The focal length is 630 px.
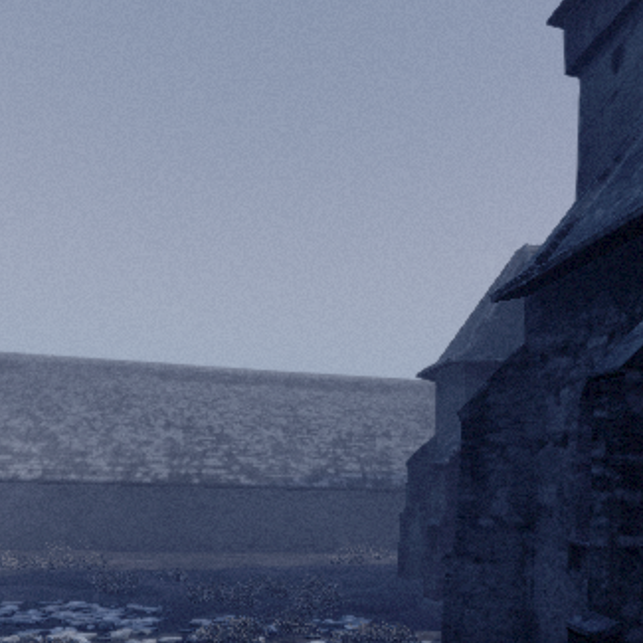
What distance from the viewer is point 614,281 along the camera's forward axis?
361 inches

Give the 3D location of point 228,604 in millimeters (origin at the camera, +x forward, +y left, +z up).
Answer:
(16658, 2515, -7806)

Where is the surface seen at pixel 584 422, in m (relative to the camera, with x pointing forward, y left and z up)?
(9.61, -4.20, -1.63)

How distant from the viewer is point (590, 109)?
15.4 metres

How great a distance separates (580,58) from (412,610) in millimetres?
14649

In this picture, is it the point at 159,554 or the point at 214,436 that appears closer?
the point at 159,554

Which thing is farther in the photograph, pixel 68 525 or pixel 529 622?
pixel 68 525

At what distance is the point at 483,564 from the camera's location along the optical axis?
35.8 feet

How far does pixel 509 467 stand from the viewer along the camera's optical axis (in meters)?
11.1

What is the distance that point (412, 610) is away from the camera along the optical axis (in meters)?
16.2

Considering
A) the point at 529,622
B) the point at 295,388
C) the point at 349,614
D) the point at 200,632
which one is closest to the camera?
the point at 529,622

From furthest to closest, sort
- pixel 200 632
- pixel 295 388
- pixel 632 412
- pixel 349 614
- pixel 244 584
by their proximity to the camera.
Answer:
pixel 295 388
pixel 244 584
pixel 349 614
pixel 200 632
pixel 632 412

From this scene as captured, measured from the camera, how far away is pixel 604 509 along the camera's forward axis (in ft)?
21.9

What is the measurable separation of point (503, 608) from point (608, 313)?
5.52m

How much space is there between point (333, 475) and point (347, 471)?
2.51ft

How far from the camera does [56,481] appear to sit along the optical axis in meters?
27.1

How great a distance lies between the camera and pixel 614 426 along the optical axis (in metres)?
6.77

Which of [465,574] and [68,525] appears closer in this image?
[465,574]

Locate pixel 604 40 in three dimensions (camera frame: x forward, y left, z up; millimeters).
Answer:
(15158, -6590, 6338)

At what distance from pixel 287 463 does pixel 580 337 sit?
2168cm

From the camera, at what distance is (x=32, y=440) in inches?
1141

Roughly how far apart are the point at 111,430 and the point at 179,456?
355 cm

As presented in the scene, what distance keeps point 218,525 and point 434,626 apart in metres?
15.2
